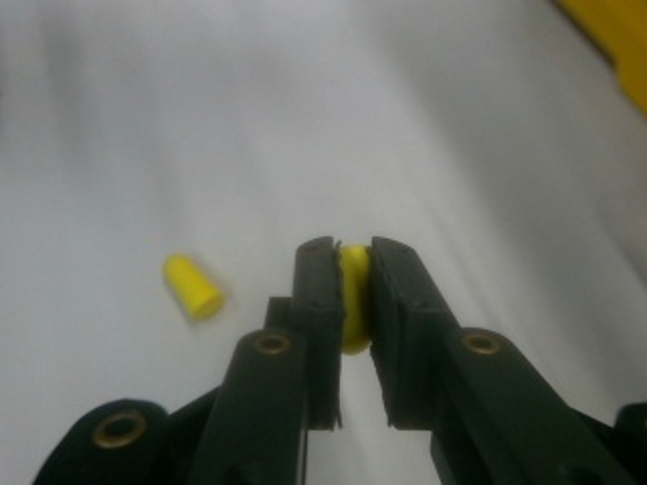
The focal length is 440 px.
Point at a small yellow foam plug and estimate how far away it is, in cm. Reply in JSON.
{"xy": [199, 294], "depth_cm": 14.7}
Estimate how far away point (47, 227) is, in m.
0.167
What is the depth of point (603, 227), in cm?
16.4
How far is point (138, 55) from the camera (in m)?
0.204
